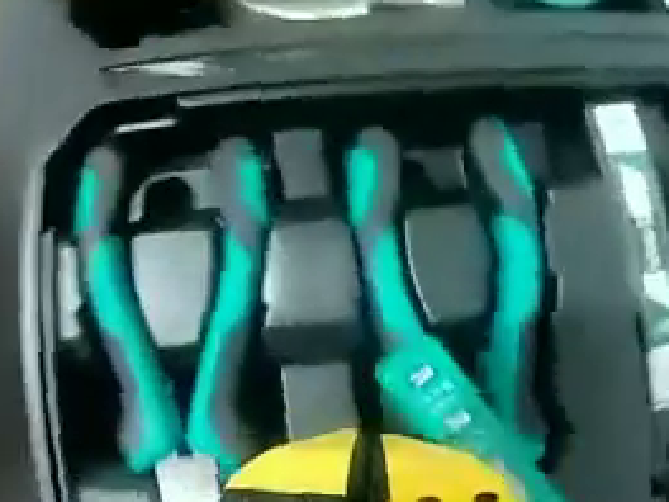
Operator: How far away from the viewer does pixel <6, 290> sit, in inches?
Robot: 7 inches.
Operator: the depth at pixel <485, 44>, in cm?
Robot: 16 centimetres.
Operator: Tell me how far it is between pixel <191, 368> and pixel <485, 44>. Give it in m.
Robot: 0.13 metres.
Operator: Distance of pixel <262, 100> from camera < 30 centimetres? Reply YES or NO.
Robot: YES.
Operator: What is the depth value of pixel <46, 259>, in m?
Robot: 0.14 metres.
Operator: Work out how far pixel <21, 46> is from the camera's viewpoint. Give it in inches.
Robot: 8 inches.
